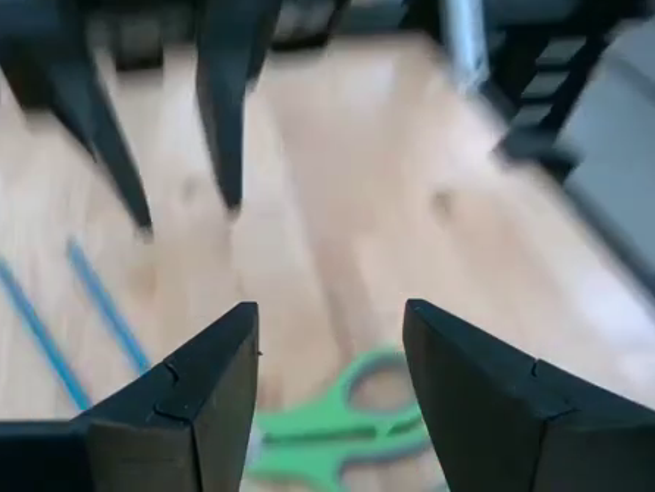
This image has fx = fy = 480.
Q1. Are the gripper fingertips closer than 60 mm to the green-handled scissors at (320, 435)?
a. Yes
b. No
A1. b.

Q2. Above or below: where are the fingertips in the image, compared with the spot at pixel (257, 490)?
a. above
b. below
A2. a.

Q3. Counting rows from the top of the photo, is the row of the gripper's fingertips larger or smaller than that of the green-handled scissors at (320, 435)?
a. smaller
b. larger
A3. a.

